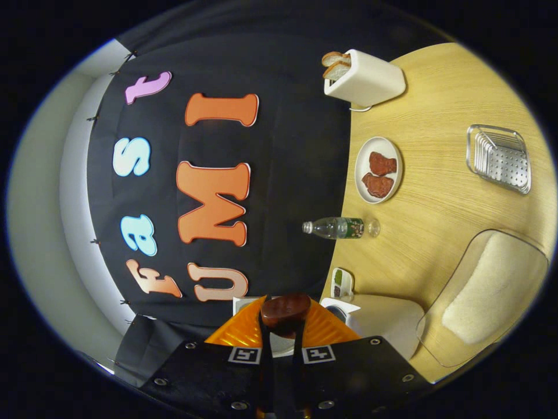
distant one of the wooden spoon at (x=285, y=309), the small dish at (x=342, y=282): The small dish
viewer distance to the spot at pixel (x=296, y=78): 23.3 inches
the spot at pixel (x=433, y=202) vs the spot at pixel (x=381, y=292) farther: The spot at pixel (x=381, y=292)
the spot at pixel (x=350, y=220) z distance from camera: 18.1 inches
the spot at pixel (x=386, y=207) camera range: 17.4 inches
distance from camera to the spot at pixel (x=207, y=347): 2.3 inches
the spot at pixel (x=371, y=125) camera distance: 18.7 inches
